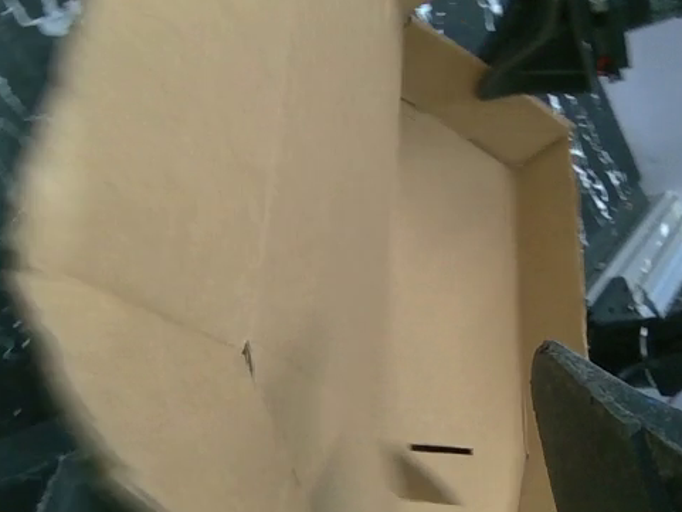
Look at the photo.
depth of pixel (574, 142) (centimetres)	60.7
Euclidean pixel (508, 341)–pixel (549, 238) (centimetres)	8.9
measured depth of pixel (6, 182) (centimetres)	28.9
